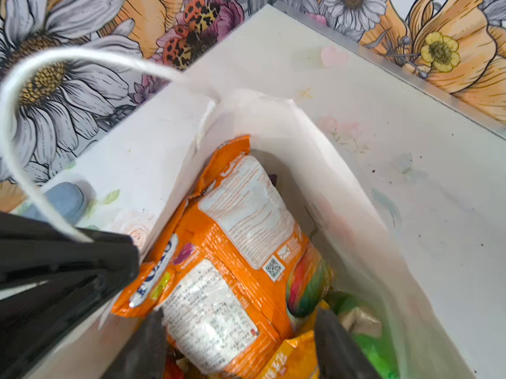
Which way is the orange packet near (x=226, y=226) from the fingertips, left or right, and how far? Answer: 0.5 centimetres left, more or less.
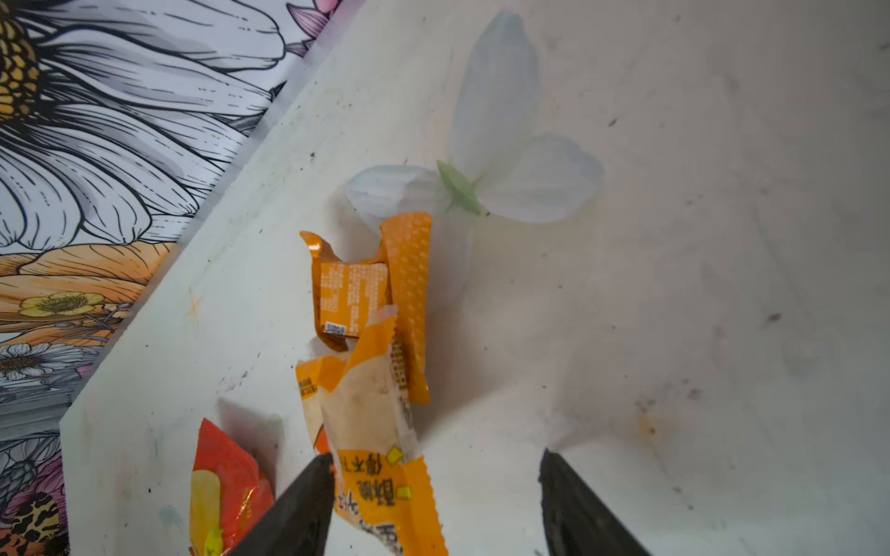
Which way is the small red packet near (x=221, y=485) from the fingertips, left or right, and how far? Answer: 12.8 centimetres left, more or less.
